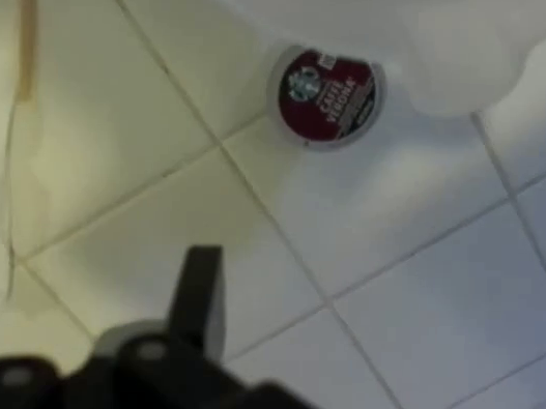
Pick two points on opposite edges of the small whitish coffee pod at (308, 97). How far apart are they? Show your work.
Actual span ≈ 4.7 cm
Endpoints: (269, 89), (378, 114)
Apparent span = √((378 − 269)² + (114 − 89)²) = 112 px
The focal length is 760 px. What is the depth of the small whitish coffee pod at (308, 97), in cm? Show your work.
Depth = focal length × actual span / apparent span = 760 × 4.7 / 112 = 31.9 cm
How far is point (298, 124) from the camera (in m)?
0.309
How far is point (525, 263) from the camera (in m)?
0.419
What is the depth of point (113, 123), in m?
0.343
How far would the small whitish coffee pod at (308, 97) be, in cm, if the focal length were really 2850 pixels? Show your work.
Depth = focal length × actual span / apparent span = 2850 × 4.7 / 112 = 119.6 cm
